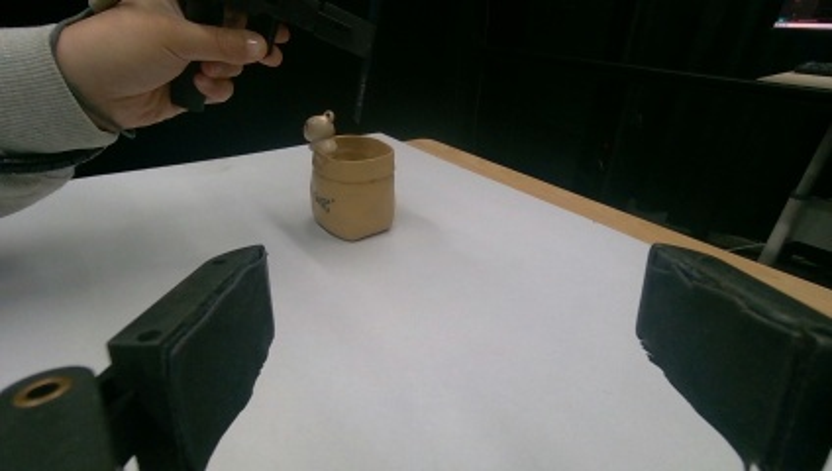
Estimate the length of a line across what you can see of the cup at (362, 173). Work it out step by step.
True size ≈ 7.7 cm
Edges: (310, 179), (393, 170)
Size in pixels = √((393 - 310)² + (179 - 170)²) = 83 px
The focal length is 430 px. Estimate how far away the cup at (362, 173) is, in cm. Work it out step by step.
Depth = focal length × true size / size in pixels = 430 × 7.7 / 83 = 39.9 cm
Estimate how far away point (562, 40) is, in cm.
158.3
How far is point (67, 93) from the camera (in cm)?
26.5
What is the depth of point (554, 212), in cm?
46.4
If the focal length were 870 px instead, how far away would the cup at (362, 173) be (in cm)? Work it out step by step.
Depth = focal length × true size / size in pixels = 870 × 7.7 / 83 = 80.7 cm
